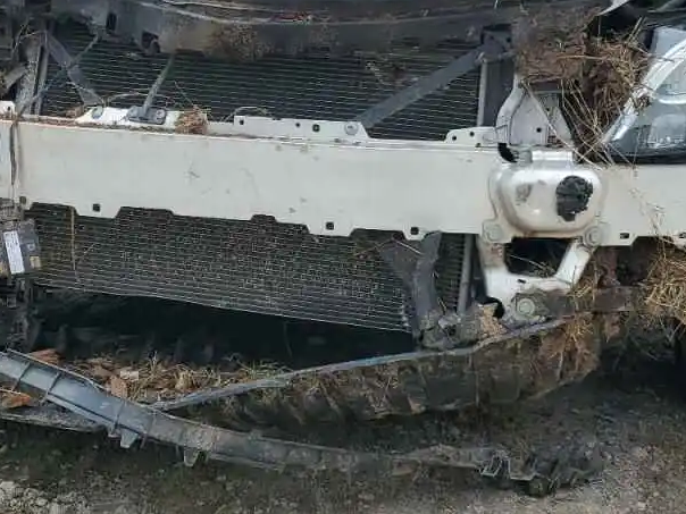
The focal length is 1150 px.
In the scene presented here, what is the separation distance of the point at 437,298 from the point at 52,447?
41.1 inches

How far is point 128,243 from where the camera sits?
2.49 metres

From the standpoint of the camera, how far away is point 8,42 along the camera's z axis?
2.54 meters

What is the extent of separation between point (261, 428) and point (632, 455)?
955 millimetres

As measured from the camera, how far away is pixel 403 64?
7.53ft

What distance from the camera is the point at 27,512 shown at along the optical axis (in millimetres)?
2447

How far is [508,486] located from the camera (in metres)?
2.56

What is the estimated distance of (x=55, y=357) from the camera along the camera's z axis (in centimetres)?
254

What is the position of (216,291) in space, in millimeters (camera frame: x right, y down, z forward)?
(-273, 73, 2473)

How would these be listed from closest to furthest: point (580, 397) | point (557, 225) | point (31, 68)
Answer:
point (557, 225)
point (31, 68)
point (580, 397)

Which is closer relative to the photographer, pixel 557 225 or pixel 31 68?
pixel 557 225

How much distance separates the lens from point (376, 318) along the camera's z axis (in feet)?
7.80

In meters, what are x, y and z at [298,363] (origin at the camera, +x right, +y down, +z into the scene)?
(-0.10, 0.25, 2.66)

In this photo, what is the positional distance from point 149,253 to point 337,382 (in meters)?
0.54

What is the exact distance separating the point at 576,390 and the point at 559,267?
0.96m

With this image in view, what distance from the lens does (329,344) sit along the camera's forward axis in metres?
2.72

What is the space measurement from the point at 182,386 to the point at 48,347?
0.41 m

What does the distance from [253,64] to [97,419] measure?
0.79 metres

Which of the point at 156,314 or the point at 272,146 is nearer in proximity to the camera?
the point at 272,146

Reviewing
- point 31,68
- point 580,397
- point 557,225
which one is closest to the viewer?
point 557,225

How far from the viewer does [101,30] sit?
239cm

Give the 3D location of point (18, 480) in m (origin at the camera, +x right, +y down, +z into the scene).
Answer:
(-0.73, 0.50, 2.58)
